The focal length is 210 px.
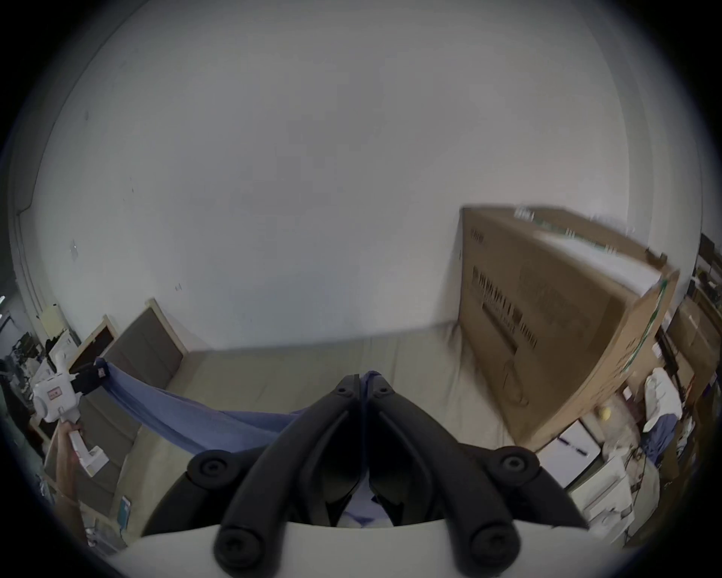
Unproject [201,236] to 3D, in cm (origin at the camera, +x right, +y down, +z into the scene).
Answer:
(-61.5, -20.4, 66.2)

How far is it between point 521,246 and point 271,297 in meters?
0.828

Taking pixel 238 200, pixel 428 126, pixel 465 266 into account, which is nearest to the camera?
pixel 428 126

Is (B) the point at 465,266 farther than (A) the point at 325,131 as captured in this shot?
Yes

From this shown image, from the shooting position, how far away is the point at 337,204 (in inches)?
24.72

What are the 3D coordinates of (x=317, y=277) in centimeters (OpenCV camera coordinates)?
(-15.6, -4.3, 75.6)

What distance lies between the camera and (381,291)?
0.787 m

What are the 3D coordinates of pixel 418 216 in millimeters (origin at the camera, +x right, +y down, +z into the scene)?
(186, -234, 647)

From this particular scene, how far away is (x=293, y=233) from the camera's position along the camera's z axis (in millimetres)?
672

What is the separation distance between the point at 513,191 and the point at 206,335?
1506 mm

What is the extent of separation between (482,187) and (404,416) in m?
0.751

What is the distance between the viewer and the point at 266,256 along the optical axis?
71.3 cm

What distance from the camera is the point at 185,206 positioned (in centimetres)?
59.6

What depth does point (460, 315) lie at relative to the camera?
2.696 feet

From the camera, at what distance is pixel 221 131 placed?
47.7cm

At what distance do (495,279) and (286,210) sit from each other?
2.164 feet

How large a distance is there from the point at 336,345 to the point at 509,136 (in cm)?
102.5

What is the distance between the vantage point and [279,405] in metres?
0.631

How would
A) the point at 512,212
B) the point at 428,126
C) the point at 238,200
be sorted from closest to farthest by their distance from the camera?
the point at 428,126, the point at 512,212, the point at 238,200

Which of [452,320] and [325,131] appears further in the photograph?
[452,320]

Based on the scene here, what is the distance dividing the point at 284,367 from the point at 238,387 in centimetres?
21.2

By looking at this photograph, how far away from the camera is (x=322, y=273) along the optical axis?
2.450 ft

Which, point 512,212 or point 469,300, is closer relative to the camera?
point 512,212
